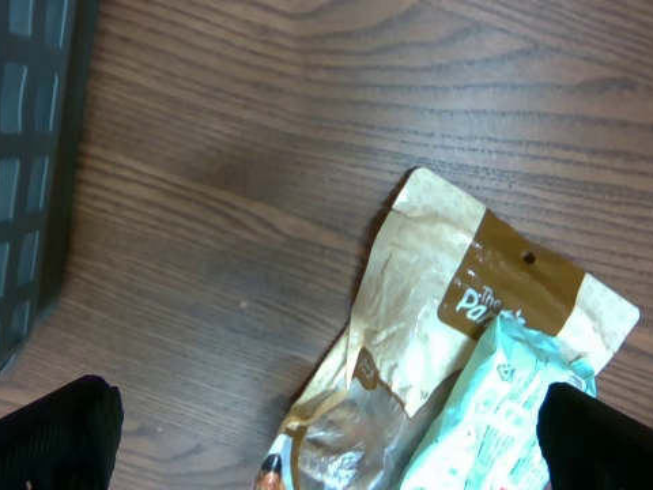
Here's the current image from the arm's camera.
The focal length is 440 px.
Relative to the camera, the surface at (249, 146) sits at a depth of 24.1 cm.
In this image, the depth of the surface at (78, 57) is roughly 22.0 cm.
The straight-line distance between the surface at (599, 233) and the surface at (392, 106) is 13.3 cm.
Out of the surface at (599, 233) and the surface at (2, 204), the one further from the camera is the surface at (599, 233).
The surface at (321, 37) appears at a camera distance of 22.8 cm.
